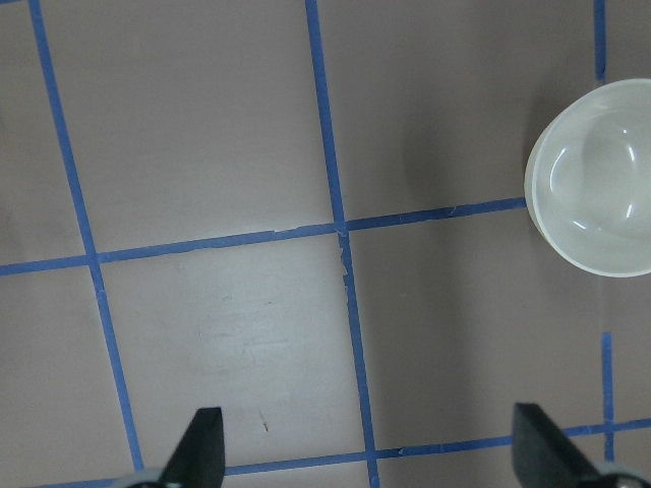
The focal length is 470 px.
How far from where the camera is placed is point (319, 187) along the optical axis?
0.436 metres

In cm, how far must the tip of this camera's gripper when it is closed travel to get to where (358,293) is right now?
29.4

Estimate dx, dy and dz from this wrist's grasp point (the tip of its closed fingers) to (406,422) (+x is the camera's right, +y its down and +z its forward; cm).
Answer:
(6.7, 12.1, 31.8)

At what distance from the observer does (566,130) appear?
41.7cm

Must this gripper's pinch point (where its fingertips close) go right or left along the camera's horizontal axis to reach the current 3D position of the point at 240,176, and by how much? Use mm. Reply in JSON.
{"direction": "left", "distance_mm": 93}

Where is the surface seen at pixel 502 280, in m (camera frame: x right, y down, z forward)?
(0.166, 0.033, 0.449)

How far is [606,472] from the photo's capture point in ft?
1.577

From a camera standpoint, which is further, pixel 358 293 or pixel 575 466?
pixel 358 293

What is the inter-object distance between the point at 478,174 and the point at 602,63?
0.464 feet

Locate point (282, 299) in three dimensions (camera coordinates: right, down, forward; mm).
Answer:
(-44, 52, 456)

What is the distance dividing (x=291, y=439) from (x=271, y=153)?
11.38 inches

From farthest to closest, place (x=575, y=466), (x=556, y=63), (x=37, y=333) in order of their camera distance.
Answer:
1. (x=37, y=333)
2. (x=556, y=63)
3. (x=575, y=466)

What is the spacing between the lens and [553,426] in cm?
12.7

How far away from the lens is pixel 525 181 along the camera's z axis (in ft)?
1.284

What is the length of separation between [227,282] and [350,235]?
12.7cm

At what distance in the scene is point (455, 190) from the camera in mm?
434

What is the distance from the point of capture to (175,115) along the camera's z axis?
42.6 cm

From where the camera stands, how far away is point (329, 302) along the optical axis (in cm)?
45.6

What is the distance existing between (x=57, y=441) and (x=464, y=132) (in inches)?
20.10

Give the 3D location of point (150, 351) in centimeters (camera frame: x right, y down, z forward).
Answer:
(-17.7, 10.5, 46.8)

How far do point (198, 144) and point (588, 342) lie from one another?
1.366 feet

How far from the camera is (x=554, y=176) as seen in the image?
428mm

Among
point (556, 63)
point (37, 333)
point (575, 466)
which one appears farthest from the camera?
point (37, 333)

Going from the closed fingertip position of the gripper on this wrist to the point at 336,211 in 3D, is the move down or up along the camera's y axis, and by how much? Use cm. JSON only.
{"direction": "up", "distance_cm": 8.9}

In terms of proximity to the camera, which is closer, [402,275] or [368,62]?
[368,62]

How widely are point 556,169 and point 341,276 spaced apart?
0.720 ft
